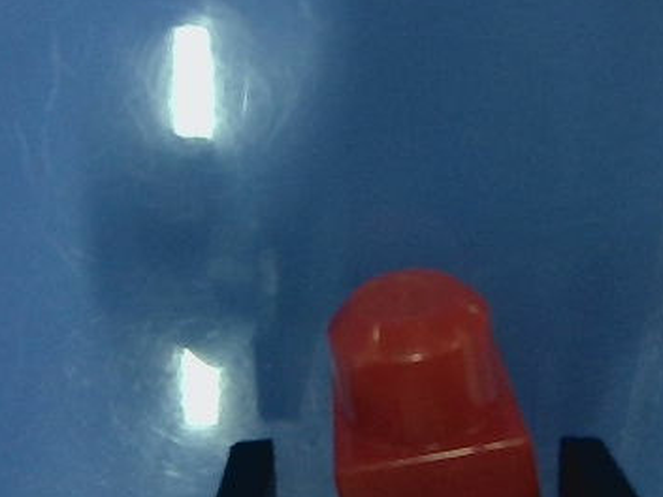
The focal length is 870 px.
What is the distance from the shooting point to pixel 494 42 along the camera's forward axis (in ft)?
0.47

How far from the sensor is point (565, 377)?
0.17 m

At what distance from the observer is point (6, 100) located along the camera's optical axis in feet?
0.48

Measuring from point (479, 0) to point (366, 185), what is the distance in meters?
0.04

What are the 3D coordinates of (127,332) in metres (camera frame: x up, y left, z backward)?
(-0.015, 0.038, -0.164)

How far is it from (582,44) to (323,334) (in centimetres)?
7.0

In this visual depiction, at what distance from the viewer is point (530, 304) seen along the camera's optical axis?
163mm

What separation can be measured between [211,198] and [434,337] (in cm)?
4.7

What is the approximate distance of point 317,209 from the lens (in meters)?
0.15

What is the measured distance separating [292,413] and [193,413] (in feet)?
0.06

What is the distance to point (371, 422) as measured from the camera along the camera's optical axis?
0.454ft

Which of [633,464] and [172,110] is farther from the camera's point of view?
[633,464]

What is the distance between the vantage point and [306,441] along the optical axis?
0.17 metres

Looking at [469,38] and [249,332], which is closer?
[469,38]

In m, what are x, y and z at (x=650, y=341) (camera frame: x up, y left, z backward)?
(-0.018, -0.060, -0.167)

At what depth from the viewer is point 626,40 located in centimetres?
14.4

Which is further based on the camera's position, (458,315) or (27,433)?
(27,433)

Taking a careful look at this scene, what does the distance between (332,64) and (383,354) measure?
4.9 cm

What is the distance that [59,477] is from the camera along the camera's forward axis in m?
0.17

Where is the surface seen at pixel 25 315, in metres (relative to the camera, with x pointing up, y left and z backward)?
(-0.012, 0.056, -0.162)

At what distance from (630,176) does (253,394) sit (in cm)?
8.1
